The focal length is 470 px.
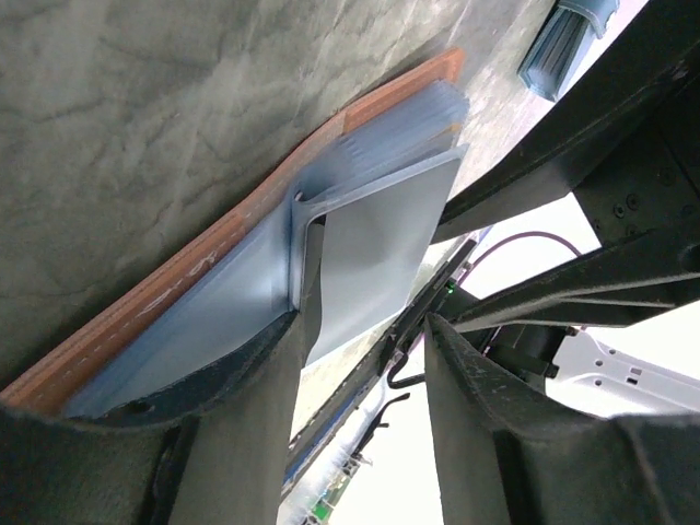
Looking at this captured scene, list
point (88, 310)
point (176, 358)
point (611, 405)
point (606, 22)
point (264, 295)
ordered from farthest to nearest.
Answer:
point (611, 405) > point (606, 22) > point (264, 295) > point (176, 358) > point (88, 310)

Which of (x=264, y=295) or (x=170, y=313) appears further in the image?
(x=264, y=295)

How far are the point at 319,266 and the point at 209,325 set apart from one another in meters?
0.035

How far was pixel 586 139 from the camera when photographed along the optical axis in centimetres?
14.3

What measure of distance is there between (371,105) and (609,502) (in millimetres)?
118

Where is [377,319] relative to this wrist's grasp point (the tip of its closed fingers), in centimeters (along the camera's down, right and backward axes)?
(0.4, 0.7, -3.6)

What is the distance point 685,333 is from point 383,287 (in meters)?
0.676

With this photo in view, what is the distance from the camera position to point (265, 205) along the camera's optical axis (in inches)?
4.51

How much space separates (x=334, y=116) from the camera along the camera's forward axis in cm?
12.4

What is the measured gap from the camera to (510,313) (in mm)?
155

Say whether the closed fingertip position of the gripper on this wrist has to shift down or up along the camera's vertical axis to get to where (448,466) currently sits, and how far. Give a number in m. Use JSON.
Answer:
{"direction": "down", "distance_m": 0.024}

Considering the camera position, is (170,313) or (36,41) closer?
(36,41)

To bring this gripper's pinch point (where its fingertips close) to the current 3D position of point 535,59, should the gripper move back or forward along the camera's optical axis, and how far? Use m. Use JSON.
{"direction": "forward", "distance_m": 0.130}

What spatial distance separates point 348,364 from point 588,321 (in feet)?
0.638

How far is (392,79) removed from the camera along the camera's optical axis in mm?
141

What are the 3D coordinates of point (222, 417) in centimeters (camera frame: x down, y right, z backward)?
(2.5, -2.0, -7.7)

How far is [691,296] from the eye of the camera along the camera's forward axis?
148mm

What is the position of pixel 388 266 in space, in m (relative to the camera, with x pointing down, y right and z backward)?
(0.001, 0.013, -0.157)

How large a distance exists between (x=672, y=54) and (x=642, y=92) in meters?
0.011

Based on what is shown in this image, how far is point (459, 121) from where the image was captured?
137 mm

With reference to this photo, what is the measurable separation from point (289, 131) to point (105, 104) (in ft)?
0.157

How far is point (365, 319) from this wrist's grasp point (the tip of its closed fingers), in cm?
3.0

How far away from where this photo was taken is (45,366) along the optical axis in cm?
8.5

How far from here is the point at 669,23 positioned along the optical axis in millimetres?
122

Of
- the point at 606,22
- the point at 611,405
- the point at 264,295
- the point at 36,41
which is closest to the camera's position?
the point at 36,41

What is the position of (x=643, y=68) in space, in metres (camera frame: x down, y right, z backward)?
(-0.055, 0.083, -0.128)

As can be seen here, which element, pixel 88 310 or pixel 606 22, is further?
pixel 606 22
